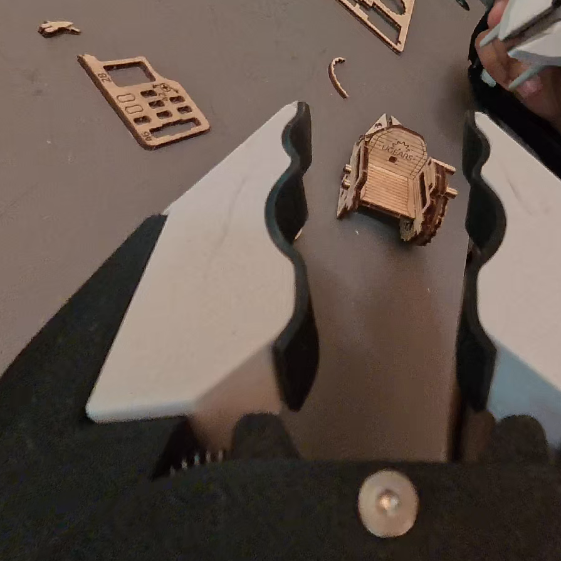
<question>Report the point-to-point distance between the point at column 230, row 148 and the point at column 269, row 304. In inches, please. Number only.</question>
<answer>4.9</answer>
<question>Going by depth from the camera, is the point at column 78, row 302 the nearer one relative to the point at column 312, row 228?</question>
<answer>Yes</answer>
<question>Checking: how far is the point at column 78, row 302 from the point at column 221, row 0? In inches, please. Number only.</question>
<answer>7.6</answer>
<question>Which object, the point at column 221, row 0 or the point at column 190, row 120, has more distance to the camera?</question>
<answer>point at column 221, row 0</answer>
